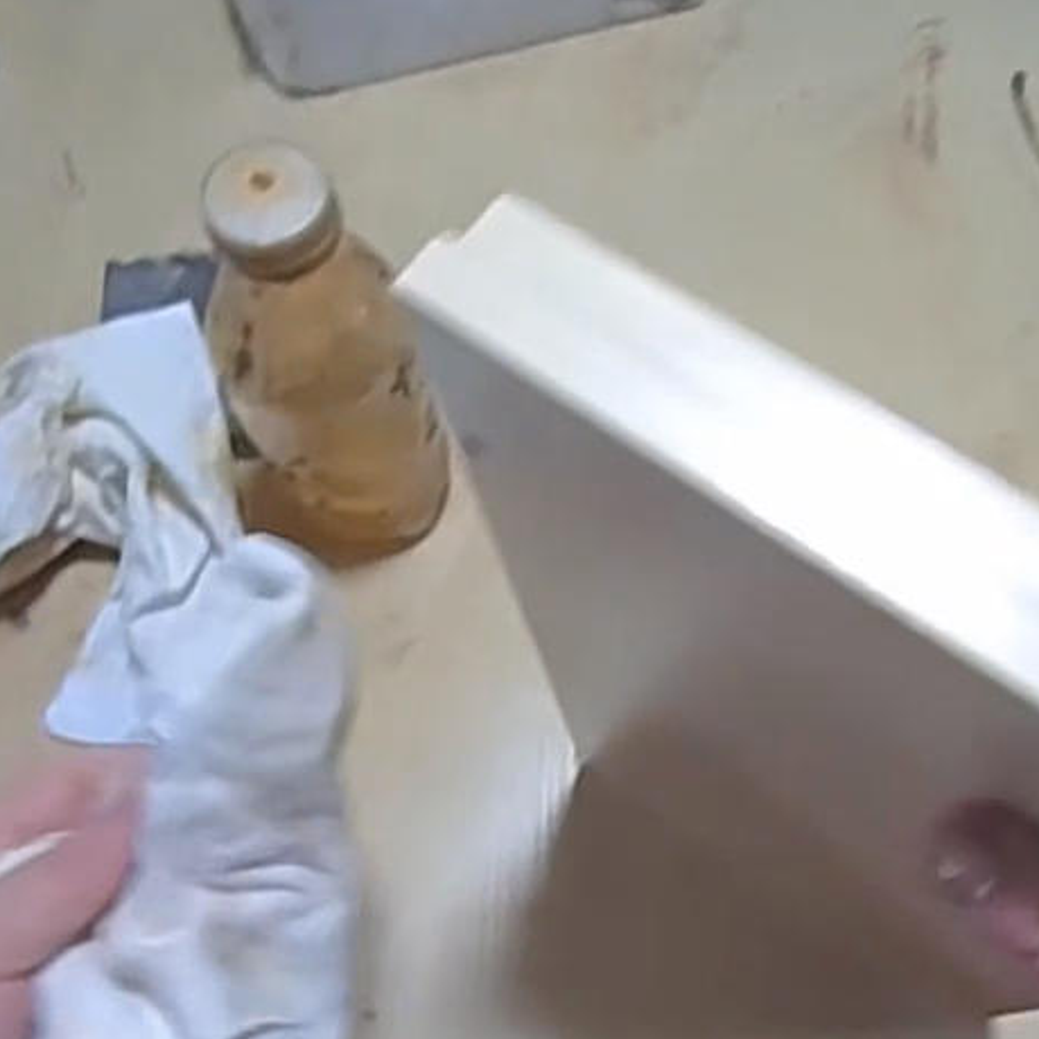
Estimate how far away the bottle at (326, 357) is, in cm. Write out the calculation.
Opposite edges: (275, 144), (353, 569)
Real span ≈ 15.8 cm
Span in pixels = sqrt((353 - 275)^2 + (569 - 144)^2) = 432 px
Focal length ≈ 1330 px
Distance from the camera = focal length * real span / span in pixels = 1330 * 15.8 / 432 = 48.6 cm
